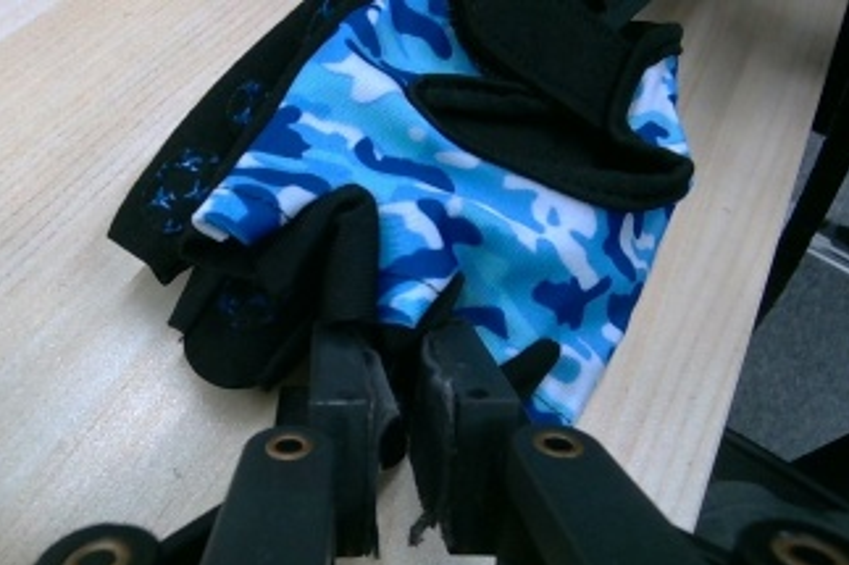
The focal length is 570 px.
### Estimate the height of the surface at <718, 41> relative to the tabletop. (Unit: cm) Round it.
Approximately 0 cm.

